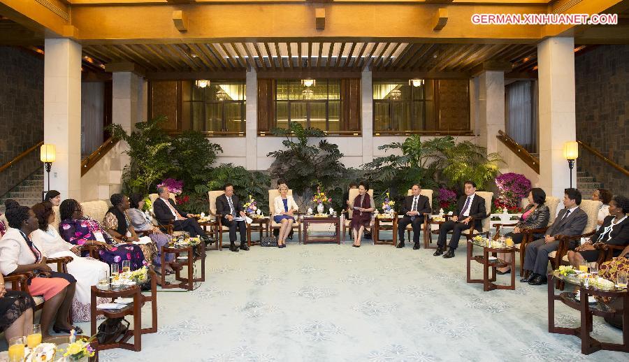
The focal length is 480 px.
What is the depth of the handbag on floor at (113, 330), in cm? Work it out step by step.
Edge pixels: (97, 330), (128, 330)
Real size ~ 26.6 cm
Apparent size = 128 - 97 = 31 px
Depth = focal length * real size / apparent size = 480 * 26.6 / 31 = 411.9 cm
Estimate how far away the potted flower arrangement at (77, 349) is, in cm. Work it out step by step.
Edge pixels: (63, 353), (95, 353)
Real size ~ 16.7 cm
Apparent size = 95 - 63 = 32 px
Depth = focal length * real size / apparent size = 480 * 16.7 / 32 = 250.5 cm
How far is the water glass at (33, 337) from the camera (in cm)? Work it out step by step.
Edge pixels: (33, 324), (33, 347)
Real size ~ 12.1 cm
Apparent size = 347 - 324 = 23 px
Depth = focal length * real size / apparent size = 480 * 12.1 / 23 = 252.5 cm
